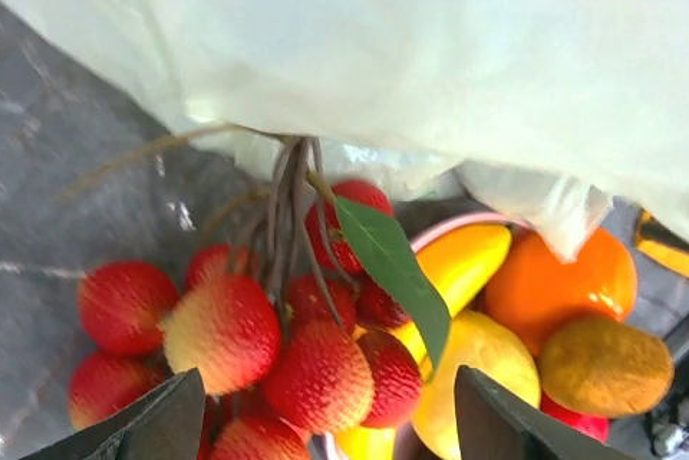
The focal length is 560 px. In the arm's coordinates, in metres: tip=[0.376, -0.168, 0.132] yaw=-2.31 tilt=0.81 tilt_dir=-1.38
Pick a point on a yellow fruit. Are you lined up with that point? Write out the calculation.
Yellow fruit: at (484, 345)
Going straight down, the gripper lands at: (262, 343)
Error right in the image ≈ 0.139 m
Error up in the image ≈ -0.035 m
Image right, in the arm's axes = (cos(yaw), sin(yaw)) = (cos(-2.31), sin(-2.31)) = (-0.674, -0.739)
Image up, in the arm's axes = (-sin(yaw), cos(yaw)) = (0.739, -0.674)
Move = error right * image right + error up * image up = 0.139 * (-0.674, -0.739) + (-0.035) * (0.739, -0.674) = (-0.120, -0.079) m
Goal = tip + move = (0.376, -0.168) + (-0.120, -0.079) = (0.256, -0.247) m
Length of the move = sqrt((-0.120)^2 + (-0.079)^2) = 0.144 m
Lined up (within 0.02 m)? 0.144 >= 0.02, so no
